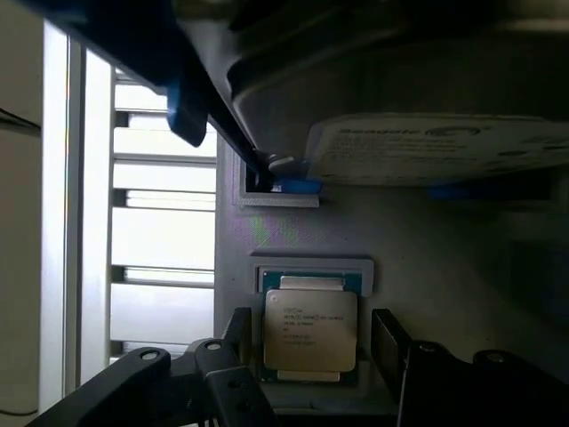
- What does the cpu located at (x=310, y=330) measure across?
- 41 millimeters
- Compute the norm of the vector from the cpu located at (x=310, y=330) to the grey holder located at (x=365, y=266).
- 37 millimeters
